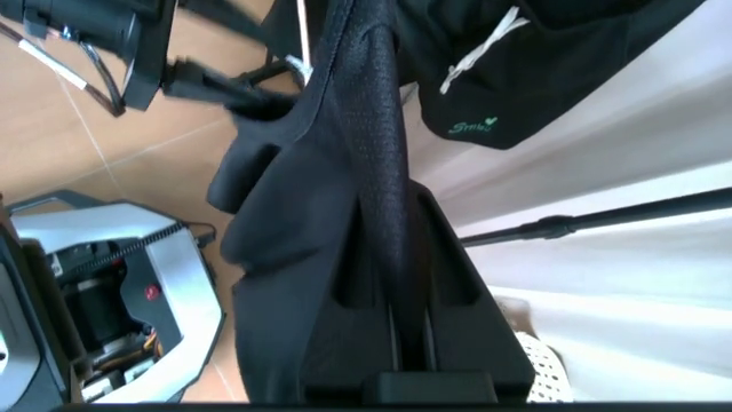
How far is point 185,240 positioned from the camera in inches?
33.76

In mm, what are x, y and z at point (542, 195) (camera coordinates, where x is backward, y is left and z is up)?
(-773, -380, 28)

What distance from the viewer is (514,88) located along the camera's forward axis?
52.7 centimetres

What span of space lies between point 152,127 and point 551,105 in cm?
101.7

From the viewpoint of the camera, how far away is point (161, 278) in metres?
0.827

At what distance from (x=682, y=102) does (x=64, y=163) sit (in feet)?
4.298

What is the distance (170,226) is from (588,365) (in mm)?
1056

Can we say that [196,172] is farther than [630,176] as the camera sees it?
Yes

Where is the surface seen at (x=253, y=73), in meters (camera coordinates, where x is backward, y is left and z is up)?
(-1.204, 0.364, 0.444)

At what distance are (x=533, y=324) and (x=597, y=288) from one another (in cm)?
32.9

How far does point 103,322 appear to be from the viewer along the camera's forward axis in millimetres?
804

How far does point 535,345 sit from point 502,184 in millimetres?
509

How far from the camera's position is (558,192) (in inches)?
28.78

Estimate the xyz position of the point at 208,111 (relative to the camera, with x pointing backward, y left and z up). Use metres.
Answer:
(-1.103, 0.468, 0.293)

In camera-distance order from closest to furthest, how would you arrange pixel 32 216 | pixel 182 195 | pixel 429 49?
pixel 429 49 → pixel 32 216 → pixel 182 195

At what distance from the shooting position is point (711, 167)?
0.467 meters

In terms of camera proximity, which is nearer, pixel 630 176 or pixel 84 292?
pixel 630 176

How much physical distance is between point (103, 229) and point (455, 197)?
0.920m

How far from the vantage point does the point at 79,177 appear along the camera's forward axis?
965mm

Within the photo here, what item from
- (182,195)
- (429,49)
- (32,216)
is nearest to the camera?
(429,49)

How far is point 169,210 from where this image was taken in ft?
3.388

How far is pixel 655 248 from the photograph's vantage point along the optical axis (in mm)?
615

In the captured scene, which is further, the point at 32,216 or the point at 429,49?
the point at 32,216
